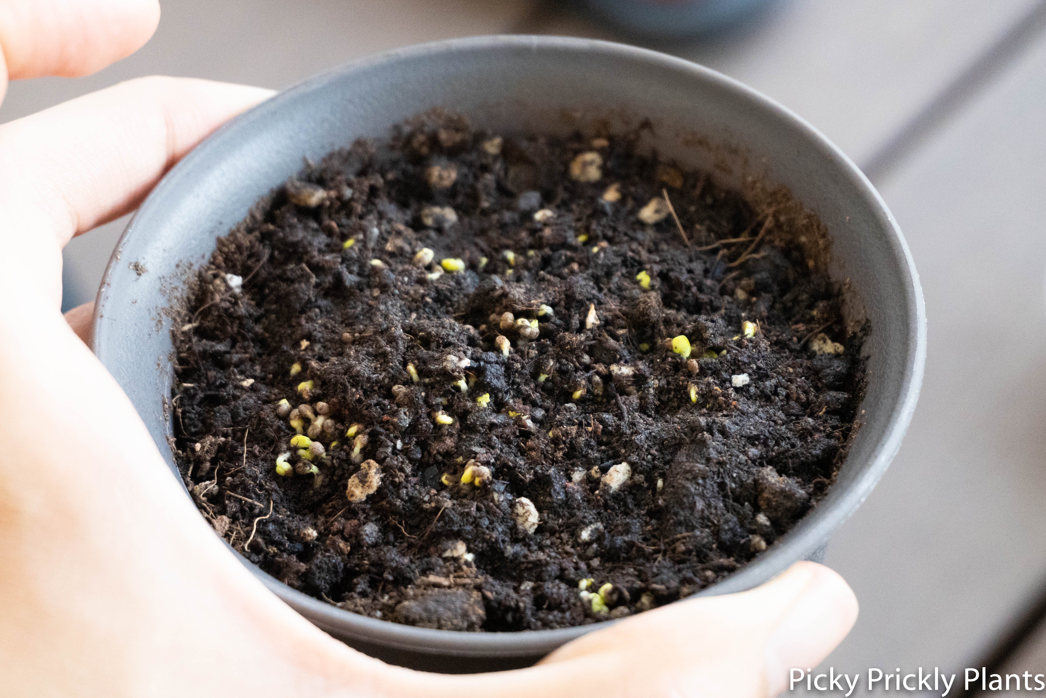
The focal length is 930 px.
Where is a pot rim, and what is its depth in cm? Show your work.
Pixel: (737, 581)
Endpoints: (116, 254), (907, 418)
Apparent size = sqrt((907 - 116)**2 + (418 - 254)**2) = 808 px
True size ~ 9.0 cm
Distance from the camera = focal length * true size / apparent size = 930 * 9.0 / 808 = 10.4 cm
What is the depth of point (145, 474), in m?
0.094
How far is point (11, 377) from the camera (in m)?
0.091
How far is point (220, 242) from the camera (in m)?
0.137
